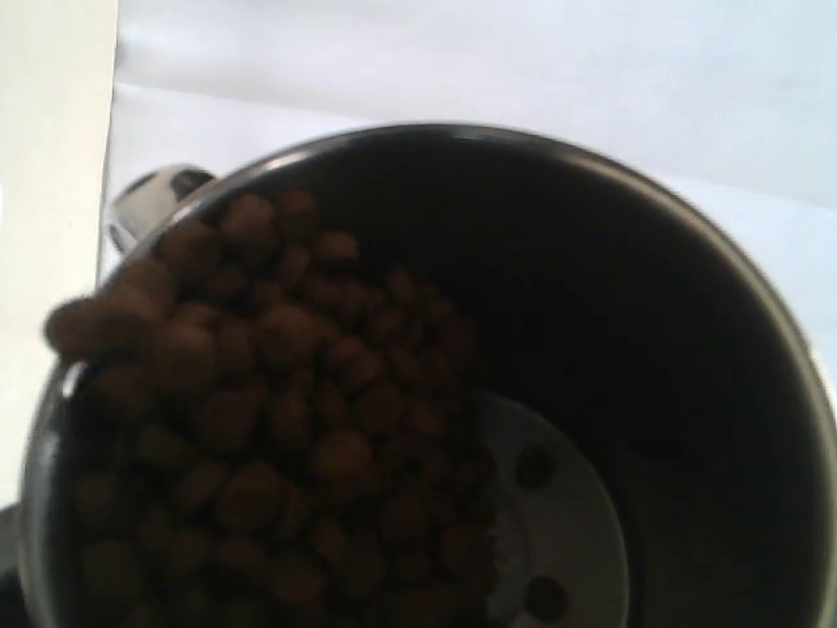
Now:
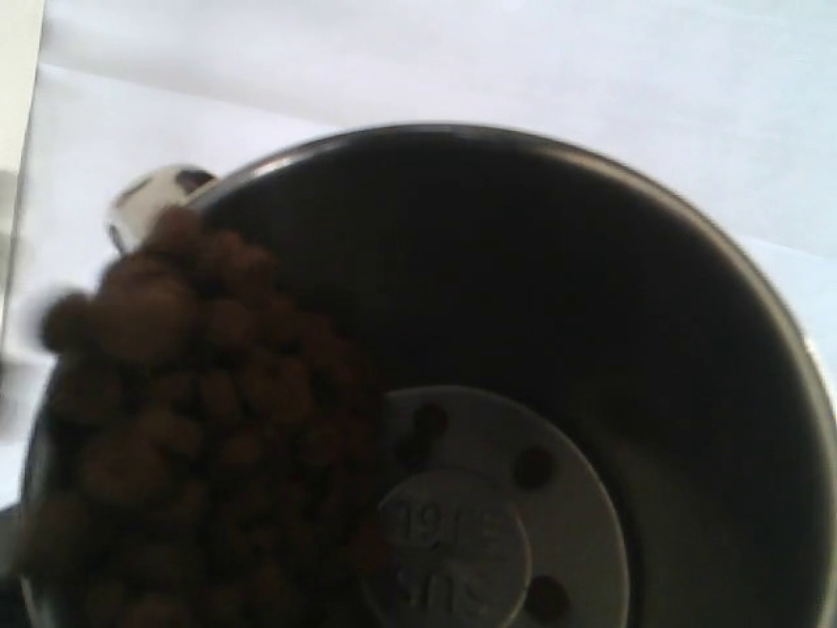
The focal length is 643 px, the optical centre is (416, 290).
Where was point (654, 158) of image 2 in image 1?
[721, 132]
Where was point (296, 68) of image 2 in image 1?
[350, 69]
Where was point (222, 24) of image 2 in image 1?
[279, 32]
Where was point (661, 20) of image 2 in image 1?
out of view
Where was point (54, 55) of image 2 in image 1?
[128, 74]
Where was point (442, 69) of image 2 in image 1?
[494, 58]
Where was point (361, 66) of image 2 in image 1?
[413, 61]
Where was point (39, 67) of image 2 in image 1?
[115, 87]
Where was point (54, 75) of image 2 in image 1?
[129, 93]
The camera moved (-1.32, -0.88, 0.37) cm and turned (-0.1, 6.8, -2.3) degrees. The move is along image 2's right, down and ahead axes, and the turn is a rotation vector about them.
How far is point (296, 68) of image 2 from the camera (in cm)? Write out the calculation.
Same point in image 1: (350, 69)
Lens distortion: small
With the camera's turn undone = (350, 69) rotated by (0.1, -6.8, 2.3) degrees = (281, 60)
Disparity in x = 281 - 296 = -15 px
Pixels from centre = 281 - 416 = -135 px
Depth = (focal length × move right - pixels from centre × move ahead) / disparity = (643 × (-1.32) - (-135) × 0.37) / (-15) = (-848.76 - (-49.95)) / (-15) = -798.81 / (-15) = 53.3 cm
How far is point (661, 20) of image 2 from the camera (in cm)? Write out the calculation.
Same point in image 1: out of view, so can't triangulate
Estimated depth ≈ 53.9 cm
